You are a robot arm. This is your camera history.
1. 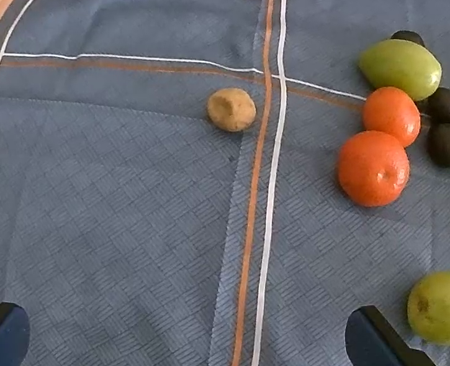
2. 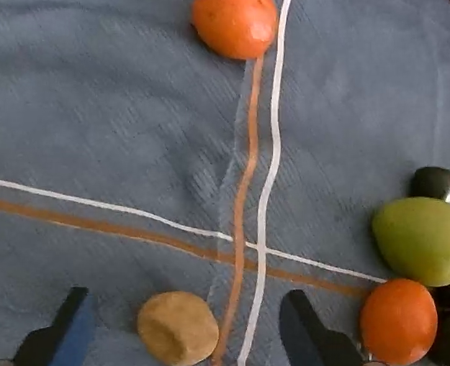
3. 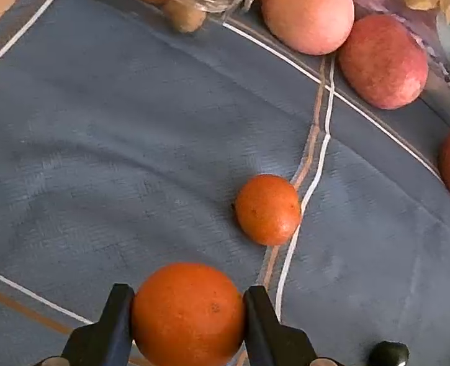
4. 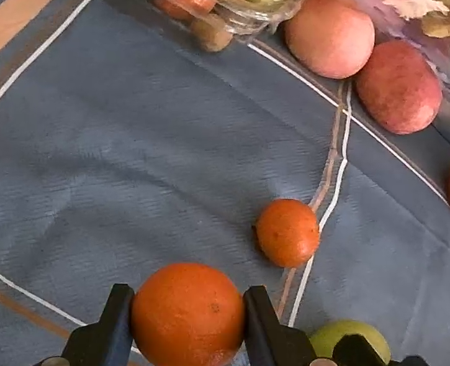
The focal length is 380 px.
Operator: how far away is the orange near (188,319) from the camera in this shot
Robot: 101 millimetres
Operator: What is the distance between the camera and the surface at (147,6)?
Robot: 240 millimetres
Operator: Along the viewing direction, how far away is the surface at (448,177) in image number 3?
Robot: 312 millimetres
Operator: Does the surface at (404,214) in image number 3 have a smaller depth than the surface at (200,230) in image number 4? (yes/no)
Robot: no
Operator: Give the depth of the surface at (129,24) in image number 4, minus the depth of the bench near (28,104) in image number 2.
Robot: 101 millimetres
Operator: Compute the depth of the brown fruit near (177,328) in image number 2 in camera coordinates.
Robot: 112 millimetres
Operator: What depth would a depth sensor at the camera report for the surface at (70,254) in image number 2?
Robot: 122 millimetres
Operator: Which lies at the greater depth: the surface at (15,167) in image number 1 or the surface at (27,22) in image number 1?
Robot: the surface at (27,22) in image number 1
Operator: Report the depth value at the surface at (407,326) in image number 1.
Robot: 182 millimetres
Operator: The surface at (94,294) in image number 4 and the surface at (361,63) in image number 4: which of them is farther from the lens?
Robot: the surface at (361,63) in image number 4
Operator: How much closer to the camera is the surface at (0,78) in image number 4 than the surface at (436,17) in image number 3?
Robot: 116 millimetres
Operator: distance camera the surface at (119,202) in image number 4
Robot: 184 millimetres
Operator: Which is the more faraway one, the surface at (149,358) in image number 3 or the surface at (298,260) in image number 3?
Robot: the surface at (298,260) in image number 3
